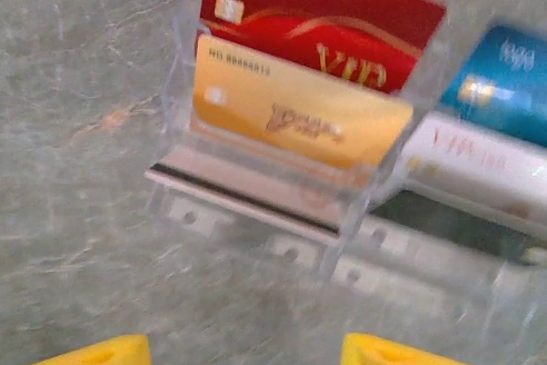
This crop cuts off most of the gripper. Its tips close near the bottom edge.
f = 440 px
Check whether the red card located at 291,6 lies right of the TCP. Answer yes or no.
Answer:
Yes
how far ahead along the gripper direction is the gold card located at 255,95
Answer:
10.7 cm
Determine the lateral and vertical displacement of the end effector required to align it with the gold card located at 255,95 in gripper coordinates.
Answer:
0.4 cm right, 3.0 cm up
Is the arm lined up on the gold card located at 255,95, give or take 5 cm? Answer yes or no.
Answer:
Yes
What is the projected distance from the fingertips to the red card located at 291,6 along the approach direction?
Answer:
10.2 cm
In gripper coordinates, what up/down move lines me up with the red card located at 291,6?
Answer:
6.4 cm up
